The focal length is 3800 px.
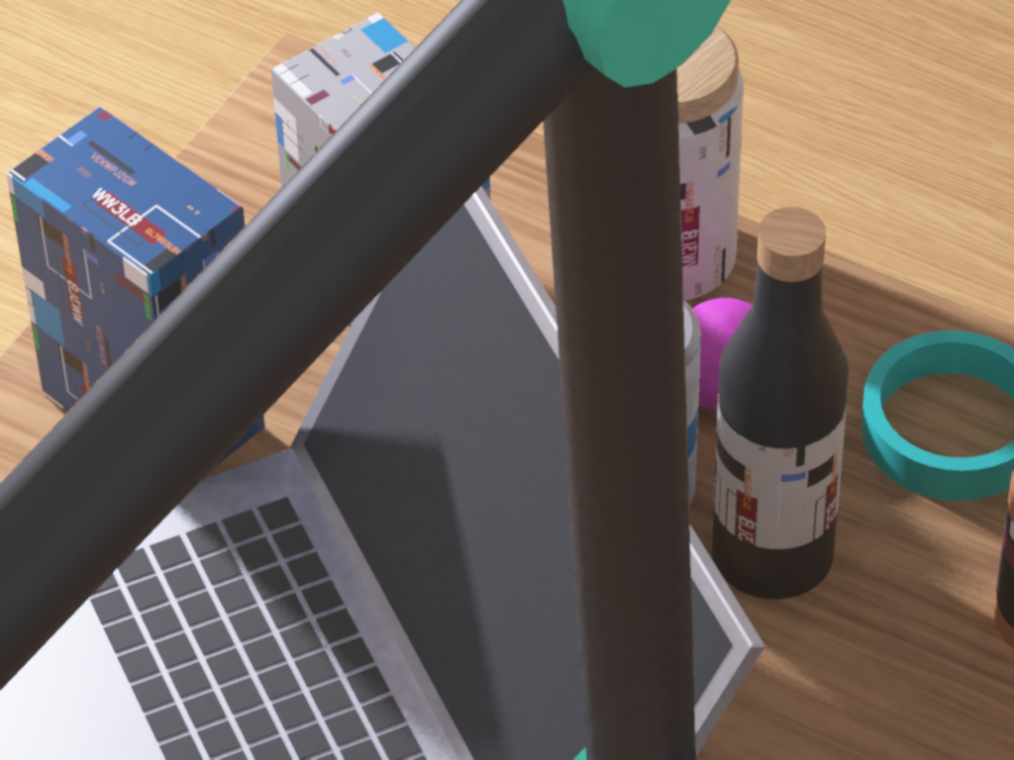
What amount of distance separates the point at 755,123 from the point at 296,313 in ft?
6.086

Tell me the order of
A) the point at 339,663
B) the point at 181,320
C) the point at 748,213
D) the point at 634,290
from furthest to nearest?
the point at 748,213
the point at 339,663
the point at 634,290
the point at 181,320

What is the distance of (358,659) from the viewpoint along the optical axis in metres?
1.814

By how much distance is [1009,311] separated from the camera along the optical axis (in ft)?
9.304

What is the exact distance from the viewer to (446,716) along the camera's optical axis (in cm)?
178.6

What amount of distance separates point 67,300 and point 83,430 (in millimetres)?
722

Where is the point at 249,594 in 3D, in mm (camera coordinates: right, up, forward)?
(-125, -104, 1841)

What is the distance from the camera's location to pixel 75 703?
1.801m

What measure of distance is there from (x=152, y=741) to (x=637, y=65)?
2.345 ft

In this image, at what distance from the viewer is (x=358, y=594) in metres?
1.841

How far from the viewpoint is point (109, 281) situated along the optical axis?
1807 millimetres

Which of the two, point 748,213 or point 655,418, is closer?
point 655,418

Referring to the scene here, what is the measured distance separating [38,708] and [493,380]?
270 millimetres

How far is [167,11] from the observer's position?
3.060m

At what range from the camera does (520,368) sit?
1737 millimetres

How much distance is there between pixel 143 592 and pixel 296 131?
9.65 inches

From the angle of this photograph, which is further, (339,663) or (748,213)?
(748,213)

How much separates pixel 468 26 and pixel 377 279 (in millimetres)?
81

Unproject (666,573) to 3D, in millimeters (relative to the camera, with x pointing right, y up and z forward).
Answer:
(58, -71, 1386)

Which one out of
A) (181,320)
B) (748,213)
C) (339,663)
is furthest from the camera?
(748,213)

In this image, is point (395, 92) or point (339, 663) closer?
point (395, 92)

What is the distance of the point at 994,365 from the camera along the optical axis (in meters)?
1.927

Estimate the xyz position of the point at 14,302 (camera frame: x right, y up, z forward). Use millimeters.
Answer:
(-370, 58, 2857)
